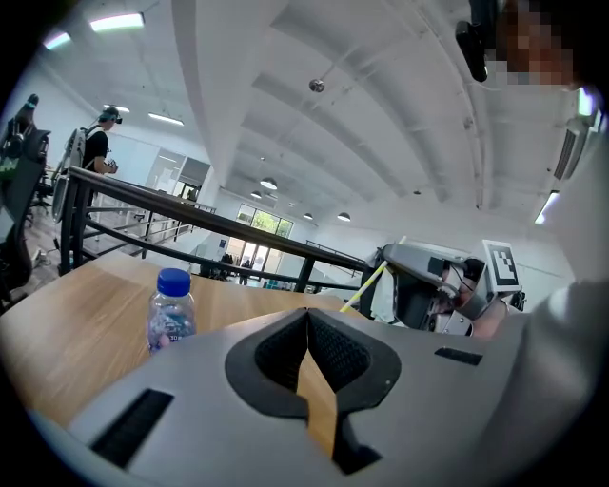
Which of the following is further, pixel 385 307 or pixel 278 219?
pixel 278 219

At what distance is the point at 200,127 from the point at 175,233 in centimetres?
222.9

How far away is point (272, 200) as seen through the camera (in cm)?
700.2

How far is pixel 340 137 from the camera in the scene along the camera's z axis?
3.126 meters

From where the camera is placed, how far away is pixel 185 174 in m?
3.866

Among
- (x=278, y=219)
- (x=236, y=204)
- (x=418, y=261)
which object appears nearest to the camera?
(x=418, y=261)

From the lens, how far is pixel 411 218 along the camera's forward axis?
4733 millimetres

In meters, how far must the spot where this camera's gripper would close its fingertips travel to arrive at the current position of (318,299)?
0.746

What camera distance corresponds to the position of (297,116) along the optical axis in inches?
113.49

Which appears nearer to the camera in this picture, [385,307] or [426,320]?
[426,320]

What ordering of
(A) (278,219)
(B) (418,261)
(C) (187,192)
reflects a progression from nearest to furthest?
1. (B) (418,261)
2. (C) (187,192)
3. (A) (278,219)

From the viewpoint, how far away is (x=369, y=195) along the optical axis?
561.0 centimetres

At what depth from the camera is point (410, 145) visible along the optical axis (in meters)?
2.282

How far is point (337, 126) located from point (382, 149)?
1310mm

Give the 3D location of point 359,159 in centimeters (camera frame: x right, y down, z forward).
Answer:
(159.6, -245.9, 381.8)

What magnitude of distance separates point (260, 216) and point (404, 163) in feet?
20.175

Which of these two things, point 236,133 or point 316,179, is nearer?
point 236,133

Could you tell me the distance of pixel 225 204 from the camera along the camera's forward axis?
19.722ft

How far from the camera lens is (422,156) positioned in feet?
8.221

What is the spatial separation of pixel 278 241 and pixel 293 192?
21.964ft

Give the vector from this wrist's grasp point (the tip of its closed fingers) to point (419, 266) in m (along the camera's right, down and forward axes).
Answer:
(0.130, -0.022, 0.037)

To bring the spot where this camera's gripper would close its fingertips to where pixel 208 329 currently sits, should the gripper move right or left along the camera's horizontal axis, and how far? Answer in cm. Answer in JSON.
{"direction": "left", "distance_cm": 26.1}

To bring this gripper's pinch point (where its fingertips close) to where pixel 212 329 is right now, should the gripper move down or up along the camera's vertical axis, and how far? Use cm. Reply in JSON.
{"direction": "down", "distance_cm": 18.0}

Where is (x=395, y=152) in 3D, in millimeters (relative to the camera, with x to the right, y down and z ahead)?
(2314, -2299, 3018)

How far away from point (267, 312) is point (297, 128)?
4391 mm

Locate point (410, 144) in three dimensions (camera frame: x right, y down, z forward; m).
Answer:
(2.188, -2.037, 2.265)

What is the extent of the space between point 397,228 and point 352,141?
3664 millimetres
